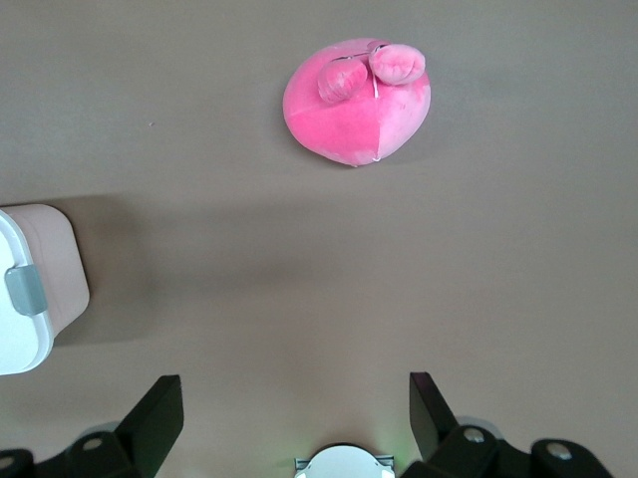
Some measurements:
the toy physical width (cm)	18.3
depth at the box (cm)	49.8
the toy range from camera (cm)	42.3
